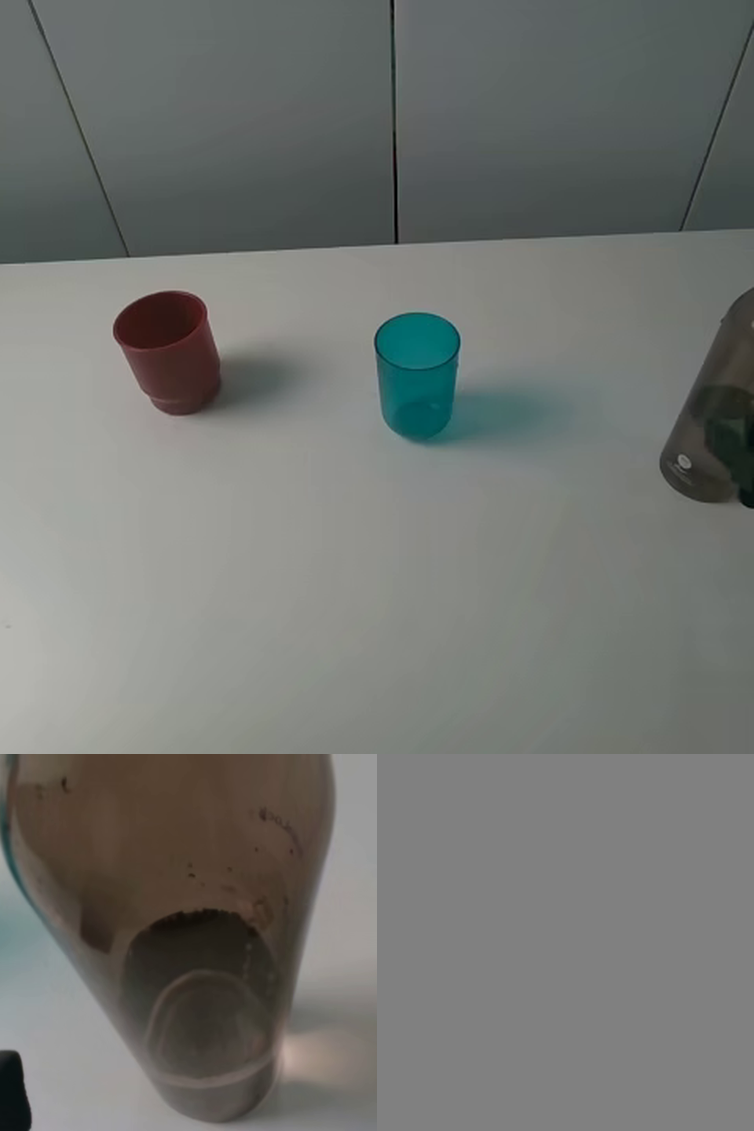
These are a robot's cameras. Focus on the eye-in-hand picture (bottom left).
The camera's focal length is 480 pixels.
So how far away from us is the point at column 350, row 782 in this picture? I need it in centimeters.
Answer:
about 31.9 cm
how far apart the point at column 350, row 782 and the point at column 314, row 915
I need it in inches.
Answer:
about 4.3 in
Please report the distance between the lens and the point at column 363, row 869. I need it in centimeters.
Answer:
about 28.2 cm
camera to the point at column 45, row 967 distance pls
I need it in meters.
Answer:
about 0.267 m
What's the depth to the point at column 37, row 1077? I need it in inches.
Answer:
about 9.3 in
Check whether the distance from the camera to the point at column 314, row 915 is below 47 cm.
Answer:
yep
